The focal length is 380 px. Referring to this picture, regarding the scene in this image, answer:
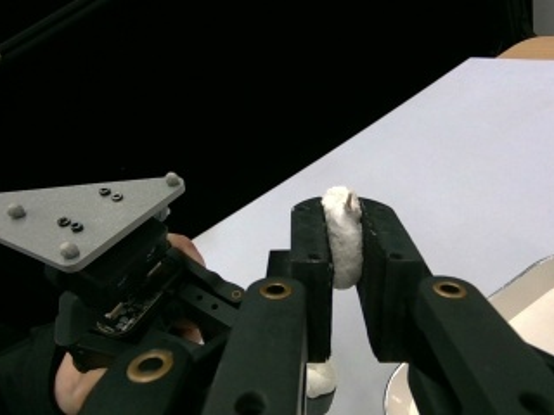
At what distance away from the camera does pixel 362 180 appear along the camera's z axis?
0.41 meters

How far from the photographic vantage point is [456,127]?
0.40 meters

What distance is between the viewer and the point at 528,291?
20.5cm

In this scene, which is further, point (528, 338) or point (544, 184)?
point (544, 184)

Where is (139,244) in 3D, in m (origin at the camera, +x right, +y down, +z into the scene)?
(-0.053, 0.014, 0.150)

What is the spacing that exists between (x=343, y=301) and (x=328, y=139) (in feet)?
3.02

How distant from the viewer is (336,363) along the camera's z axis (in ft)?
0.82

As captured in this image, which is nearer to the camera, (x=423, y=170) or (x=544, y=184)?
(x=544, y=184)

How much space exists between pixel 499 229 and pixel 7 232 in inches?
11.25

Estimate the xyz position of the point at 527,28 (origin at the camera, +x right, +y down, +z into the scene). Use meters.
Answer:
(0.730, -0.523, 1.034)

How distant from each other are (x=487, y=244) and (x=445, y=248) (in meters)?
0.03

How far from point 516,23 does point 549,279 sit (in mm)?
1139

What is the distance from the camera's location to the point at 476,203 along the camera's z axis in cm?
29.5

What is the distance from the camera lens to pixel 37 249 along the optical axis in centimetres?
13.1

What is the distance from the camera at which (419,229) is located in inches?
12.13

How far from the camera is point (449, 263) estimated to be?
263 mm

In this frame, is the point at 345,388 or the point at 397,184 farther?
the point at 397,184

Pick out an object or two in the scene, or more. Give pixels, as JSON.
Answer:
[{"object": "white wad", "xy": [341, 237]}]
